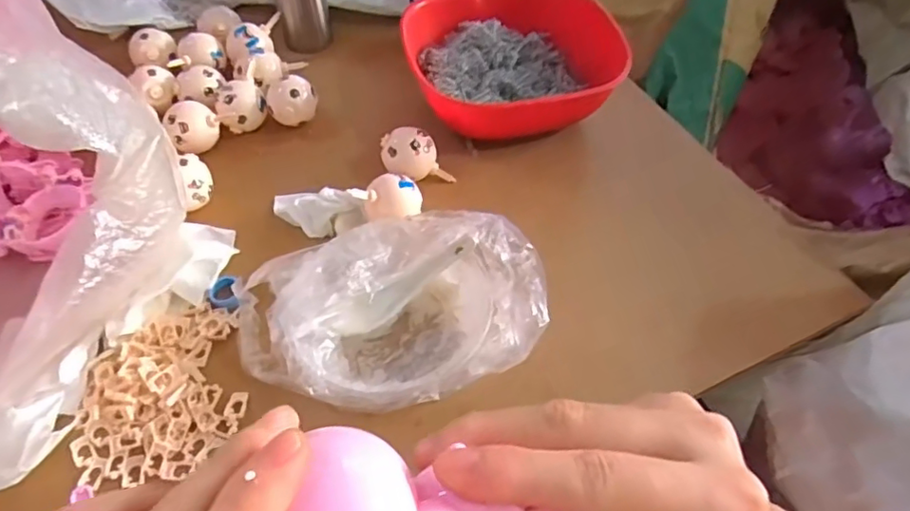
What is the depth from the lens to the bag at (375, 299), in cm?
42.5
